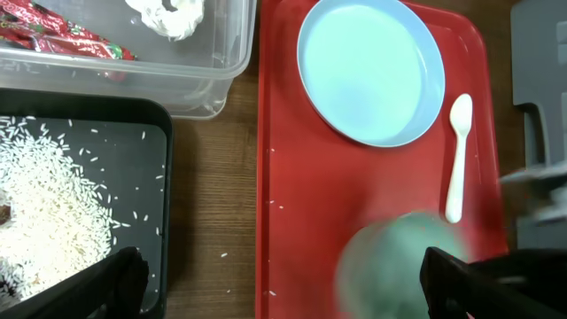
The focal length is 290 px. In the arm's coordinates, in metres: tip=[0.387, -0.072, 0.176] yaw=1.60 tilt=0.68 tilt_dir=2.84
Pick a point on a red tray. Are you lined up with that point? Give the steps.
Red tray: at (337, 184)
Going straight down, the gripper lands at: (232, 229)
Error right in the image ≈ 0.109 m
Error up in the image ≈ 0.046 m
Image right, in the arm's axes = (cos(yaw), sin(yaw)) = (cos(1.60), sin(1.60)) = (-0.029, 1.000)
Image up, in the arm's axes = (-sin(yaw), cos(yaw)) = (-1.000, -0.029)
Move = error right × image right + error up × image up = 0.109 × (-0.029, 1.000) + 0.046 × (-1.000, -0.029) = (-0.049, 0.108) m
New position = tip + move = (0.387, -0.072) + (-0.049, 0.108) = (0.338, 0.036) m
Distance to move = √((-0.049)² + 0.108²) = 0.119 m
Lined up (within 0.02 m)? 0.119 ≥ 0.02, so no
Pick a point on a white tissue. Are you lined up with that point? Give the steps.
White tissue: at (174, 25)
Going straight down, the gripper lands at: (232, 229)
Error right in the image ≈ -0.063 m
Error up in the image ≈ 0.185 m
Image right, in the arm's axes = (cos(yaw), sin(yaw)) = (cos(1.60), sin(1.60)) = (-0.029, 1.000)
Image up, in the arm's axes = (-sin(yaw), cos(yaw)) = (-1.000, -0.029)
Move = error right × image right + error up × image up = -0.063 × (-0.029, 1.000) + 0.185 × (-1.000, -0.029) = (-0.183, -0.068) m
New position = tip + move = (0.387, -0.072) + (-0.183, -0.068) = (0.204, -0.140) m
Distance to move = √((-0.183)² + (-0.068)²) = 0.195 m
Lined up (within 0.02 m)? 0.195 ≥ 0.02, so no
